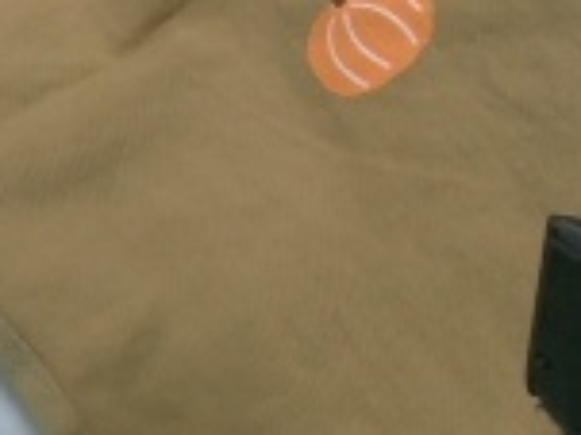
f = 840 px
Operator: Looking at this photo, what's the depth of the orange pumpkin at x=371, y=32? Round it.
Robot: 0.19 m
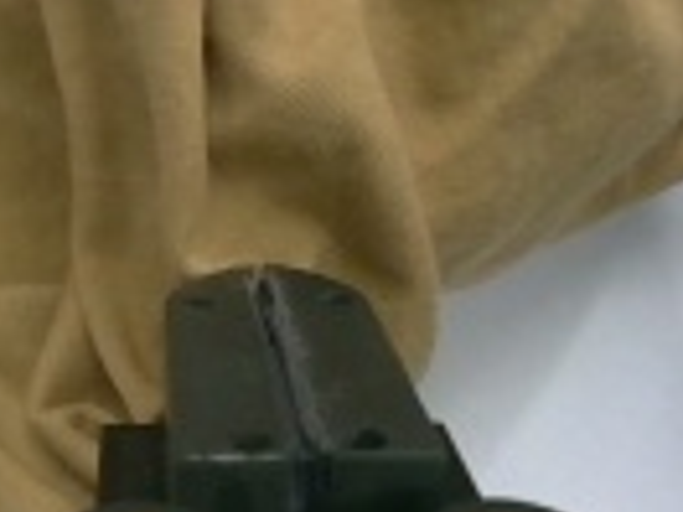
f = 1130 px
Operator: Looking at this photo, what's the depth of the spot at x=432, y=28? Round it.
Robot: 0.13 m
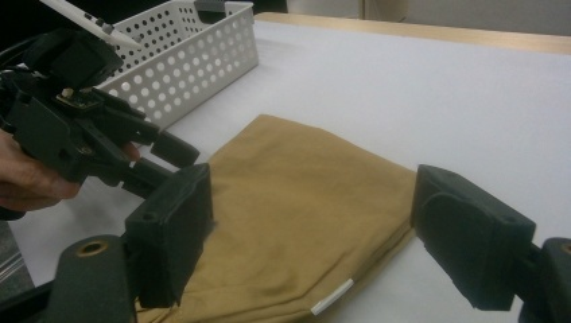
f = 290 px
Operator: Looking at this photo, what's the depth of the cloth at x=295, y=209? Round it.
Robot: 0.23 m
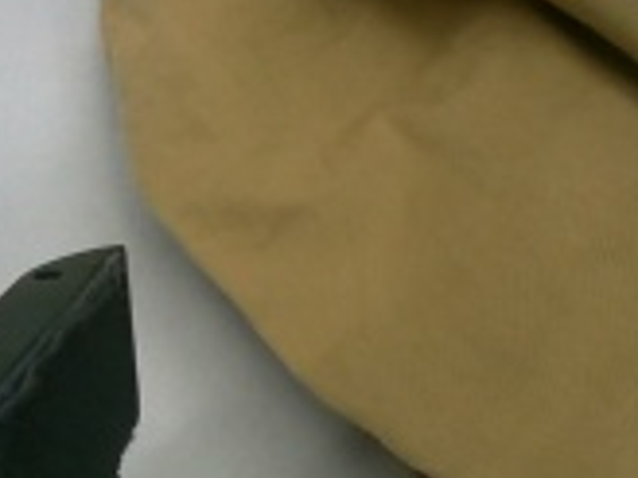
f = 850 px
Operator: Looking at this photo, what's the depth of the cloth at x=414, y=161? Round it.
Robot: 0.19 m
